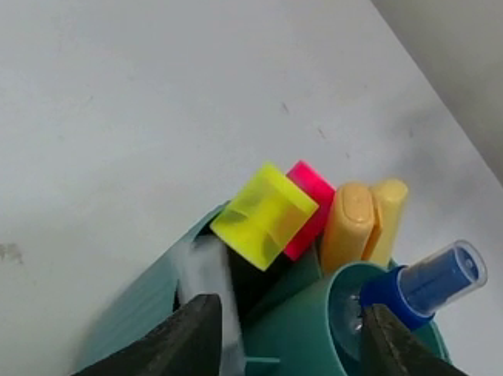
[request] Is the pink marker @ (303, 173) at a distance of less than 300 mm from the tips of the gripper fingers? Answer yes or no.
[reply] Yes
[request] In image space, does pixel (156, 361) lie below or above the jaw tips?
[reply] Below
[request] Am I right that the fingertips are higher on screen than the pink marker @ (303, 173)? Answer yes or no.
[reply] No
